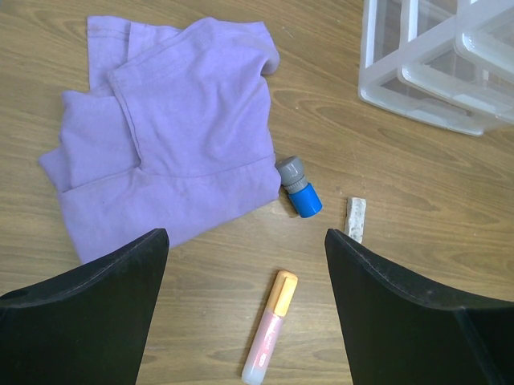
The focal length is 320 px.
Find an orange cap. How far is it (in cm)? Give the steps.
Location: (286, 281)
Endpoints: (274, 313), (289, 272)
Size in the image = √((289 − 274)² + (313 − 272)²) = 44 px
Real size ≈ 4.5 cm
Distance = focal length × real size ÷ size in the image = 320 × 4.5 ÷ 44 = 32.7 cm
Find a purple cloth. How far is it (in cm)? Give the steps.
Location: (166, 146)
Endpoints: (60, 139), (269, 137)
Size in the image = √((269 − 60)² + (139 − 137)²) = 209 px
Real size ≈ 17.9 cm
Distance = focal length × real size ÷ size in the image = 320 × 17.9 ÷ 209 = 27.4 cm
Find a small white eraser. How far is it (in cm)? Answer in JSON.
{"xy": [356, 208], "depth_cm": 37.5}
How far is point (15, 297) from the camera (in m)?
0.072
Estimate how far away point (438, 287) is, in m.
0.080
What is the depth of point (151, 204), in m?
0.267
